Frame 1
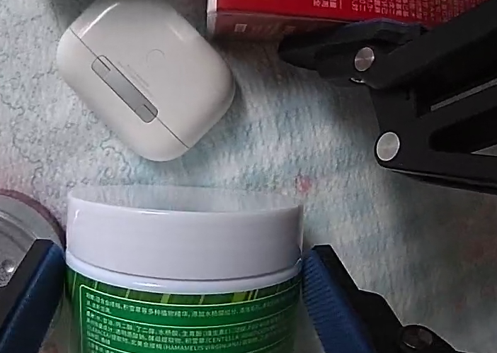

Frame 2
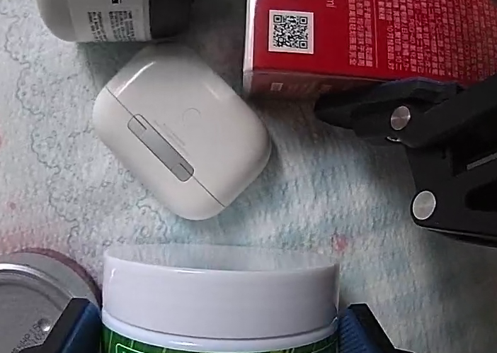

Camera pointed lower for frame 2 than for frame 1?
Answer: no
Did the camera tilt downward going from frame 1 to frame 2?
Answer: no
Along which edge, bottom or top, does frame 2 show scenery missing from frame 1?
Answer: top
